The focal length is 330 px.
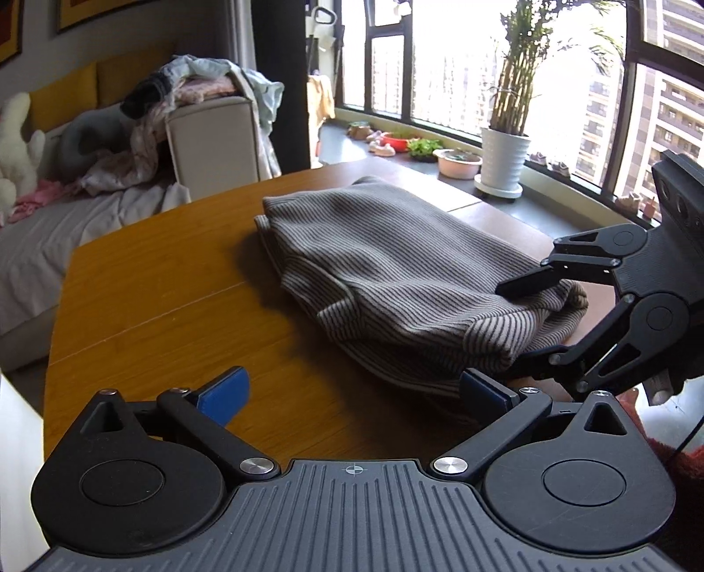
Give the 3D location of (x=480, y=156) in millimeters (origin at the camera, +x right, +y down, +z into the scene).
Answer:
(940, -978, 2156)

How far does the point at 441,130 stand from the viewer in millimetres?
2446

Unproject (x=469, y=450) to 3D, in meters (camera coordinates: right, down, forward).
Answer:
(0.028, 0.038, 0.068)

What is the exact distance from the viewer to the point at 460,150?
2232 mm

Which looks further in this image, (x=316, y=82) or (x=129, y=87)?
(x=316, y=82)

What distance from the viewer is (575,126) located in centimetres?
148.5

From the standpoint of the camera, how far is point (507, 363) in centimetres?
17.9

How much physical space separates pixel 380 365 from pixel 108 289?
313 mm

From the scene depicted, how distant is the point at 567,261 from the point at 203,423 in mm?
249

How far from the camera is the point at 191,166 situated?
0.760 m

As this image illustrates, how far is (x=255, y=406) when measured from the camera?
0.202 metres

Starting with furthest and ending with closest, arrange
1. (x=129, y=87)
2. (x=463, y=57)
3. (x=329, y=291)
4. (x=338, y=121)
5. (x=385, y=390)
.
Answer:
(x=338, y=121) > (x=463, y=57) > (x=129, y=87) > (x=329, y=291) > (x=385, y=390)

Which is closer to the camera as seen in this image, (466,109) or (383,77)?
(466,109)

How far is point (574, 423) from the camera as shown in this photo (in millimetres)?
68

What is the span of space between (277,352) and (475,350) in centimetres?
14.1

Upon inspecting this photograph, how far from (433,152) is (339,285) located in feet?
7.324

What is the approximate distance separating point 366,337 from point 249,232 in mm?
235

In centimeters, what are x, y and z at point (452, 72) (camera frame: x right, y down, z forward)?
(82.2, -178.0, 218.7)

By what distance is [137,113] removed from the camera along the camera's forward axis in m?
0.681

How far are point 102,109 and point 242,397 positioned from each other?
1.471m

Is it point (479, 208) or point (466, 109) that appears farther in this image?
point (466, 109)

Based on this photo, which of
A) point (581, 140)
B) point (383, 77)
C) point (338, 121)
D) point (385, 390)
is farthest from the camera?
point (338, 121)

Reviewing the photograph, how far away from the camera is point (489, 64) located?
1.858m
